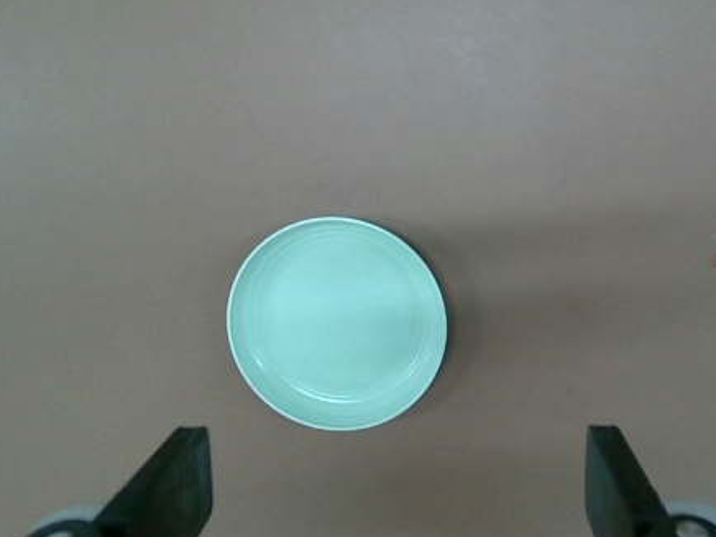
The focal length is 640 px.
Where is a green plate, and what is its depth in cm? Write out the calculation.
Position in the image: (334, 306)
Edge pixels: (227, 323), (445, 323)
Size in the image = 445 - 227 = 218 px
Real size ≈ 19.8 cm
Distance = focal length · real size / size in the image = 640 · 19.8 / 218 = 58.1 cm
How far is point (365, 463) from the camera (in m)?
0.61
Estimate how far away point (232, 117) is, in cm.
57.4
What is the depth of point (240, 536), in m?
0.63
